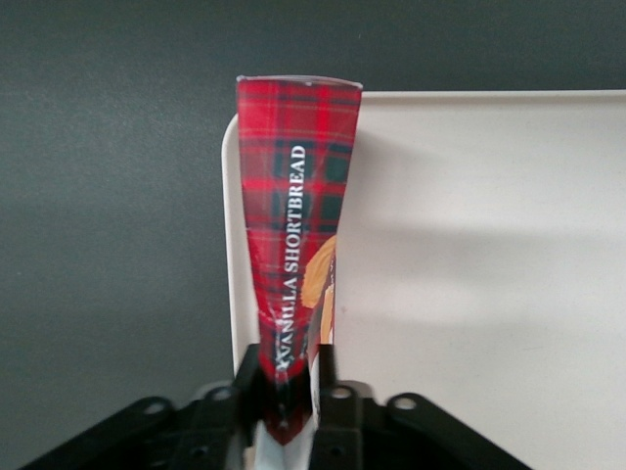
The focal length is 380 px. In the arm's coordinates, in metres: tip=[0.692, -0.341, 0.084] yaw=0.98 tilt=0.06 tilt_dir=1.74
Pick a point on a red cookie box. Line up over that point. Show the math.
Red cookie box: pixel (293, 255)
Going straight down, the gripper lands at: (287, 361)
Error right in the image ≈ 0.005 m
Error up in the image ≈ 0.052 m
Image right, in the arm's axes = (cos(yaw), sin(yaw)) = (cos(0.98), sin(0.98)) = (0.557, 0.830)
Image up, in the arm's axes = (-sin(yaw), cos(yaw)) = (-0.830, 0.557)
Move = error right × image right + error up × image up = 0.005 × (0.557, 0.830) + 0.052 × (-0.830, 0.557) = (-0.040, 0.033) m
Target = tip + move = (0.692, -0.341) + (-0.040, 0.033) = (0.652, -0.308) m
Distance to move = √((-0.040)² + 0.033²) = 0.052 m
Lined up to begin with (within 0.02 m)? 0.052 ≥ 0.02, so no
